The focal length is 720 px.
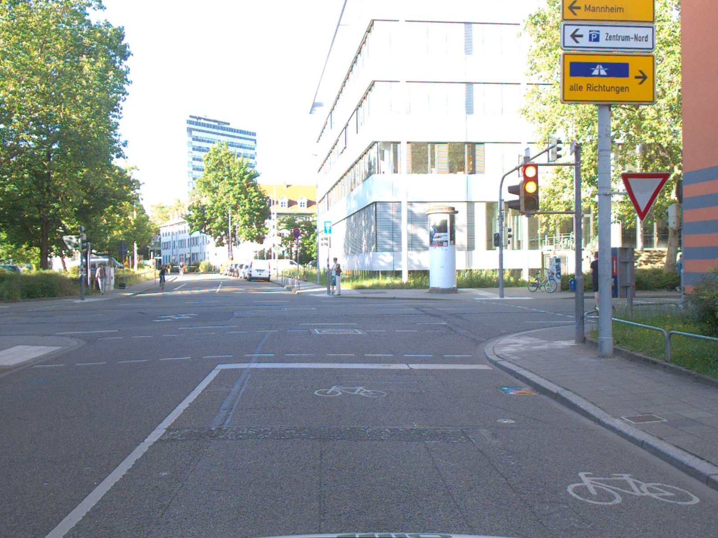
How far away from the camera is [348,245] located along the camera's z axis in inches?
2442

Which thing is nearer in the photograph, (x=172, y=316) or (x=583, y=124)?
(x=172, y=316)

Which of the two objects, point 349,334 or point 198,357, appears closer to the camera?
point 198,357

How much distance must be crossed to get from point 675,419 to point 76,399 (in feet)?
22.4

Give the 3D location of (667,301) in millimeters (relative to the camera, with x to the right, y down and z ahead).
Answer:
(7147, 709, 16842)

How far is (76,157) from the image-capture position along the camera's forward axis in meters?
36.5

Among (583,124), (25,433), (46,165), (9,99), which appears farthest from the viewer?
(46,165)

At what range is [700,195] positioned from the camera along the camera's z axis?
16733 mm

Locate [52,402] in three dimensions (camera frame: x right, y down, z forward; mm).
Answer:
(-3709, 1544, 8765)

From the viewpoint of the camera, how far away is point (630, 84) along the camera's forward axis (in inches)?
439

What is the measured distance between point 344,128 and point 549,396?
55882 mm

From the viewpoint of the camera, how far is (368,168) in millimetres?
50481

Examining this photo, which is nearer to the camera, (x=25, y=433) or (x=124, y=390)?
(x=25, y=433)

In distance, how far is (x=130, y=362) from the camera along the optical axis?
12.2 m

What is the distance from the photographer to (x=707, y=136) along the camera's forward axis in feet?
53.9

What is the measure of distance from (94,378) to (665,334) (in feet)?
29.0

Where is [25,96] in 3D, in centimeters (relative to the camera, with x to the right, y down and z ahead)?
(-1434, -708, 3104)

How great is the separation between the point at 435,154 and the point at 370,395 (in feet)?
148

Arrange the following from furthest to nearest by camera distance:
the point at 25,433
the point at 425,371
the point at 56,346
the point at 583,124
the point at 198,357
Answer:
the point at 583,124
the point at 56,346
the point at 198,357
the point at 425,371
the point at 25,433

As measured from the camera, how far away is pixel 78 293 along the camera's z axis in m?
37.9

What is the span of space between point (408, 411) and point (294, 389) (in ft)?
6.02

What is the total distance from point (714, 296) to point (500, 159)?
39214 mm

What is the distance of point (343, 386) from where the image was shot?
9.26 metres
